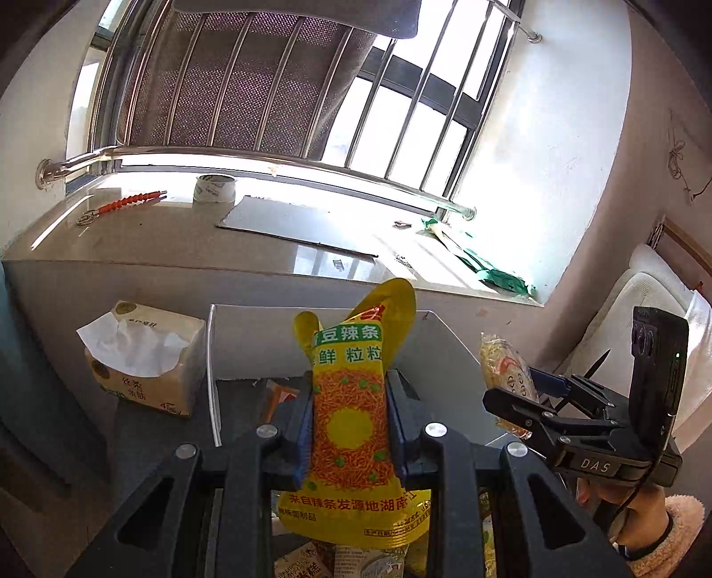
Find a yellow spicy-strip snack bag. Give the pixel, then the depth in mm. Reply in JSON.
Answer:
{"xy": [351, 427], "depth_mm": 93}

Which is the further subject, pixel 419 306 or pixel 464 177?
pixel 464 177

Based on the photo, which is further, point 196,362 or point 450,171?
point 450,171

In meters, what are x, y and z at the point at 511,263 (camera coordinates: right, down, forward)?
(0.494, -0.137, 0.728)

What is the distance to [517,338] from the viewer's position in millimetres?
664

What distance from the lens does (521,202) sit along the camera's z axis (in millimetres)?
682

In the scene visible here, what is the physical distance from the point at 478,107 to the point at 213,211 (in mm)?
938

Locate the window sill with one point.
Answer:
(177, 240)

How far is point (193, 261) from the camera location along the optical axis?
0.302m

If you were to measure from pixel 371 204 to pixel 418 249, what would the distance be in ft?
1.104

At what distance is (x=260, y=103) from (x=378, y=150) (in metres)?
0.356

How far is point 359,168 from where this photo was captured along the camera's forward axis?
710mm

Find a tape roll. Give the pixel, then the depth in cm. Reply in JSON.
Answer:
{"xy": [215, 189], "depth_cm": 46.6}

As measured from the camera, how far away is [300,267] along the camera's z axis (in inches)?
14.38

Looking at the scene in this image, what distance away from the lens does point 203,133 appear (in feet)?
1.693

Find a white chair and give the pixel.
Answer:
[645, 303]

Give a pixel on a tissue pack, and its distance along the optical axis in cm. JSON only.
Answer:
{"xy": [142, 360], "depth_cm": 20.5}

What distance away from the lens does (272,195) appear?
1.999 ft

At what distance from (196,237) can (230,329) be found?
0.186 meters

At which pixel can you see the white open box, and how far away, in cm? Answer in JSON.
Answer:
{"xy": [249, 342], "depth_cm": 28.7}

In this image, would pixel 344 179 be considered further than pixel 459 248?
Yes

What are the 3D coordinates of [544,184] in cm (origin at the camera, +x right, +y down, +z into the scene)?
(56.7, -36.4, 59.5)

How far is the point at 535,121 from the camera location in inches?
22.51
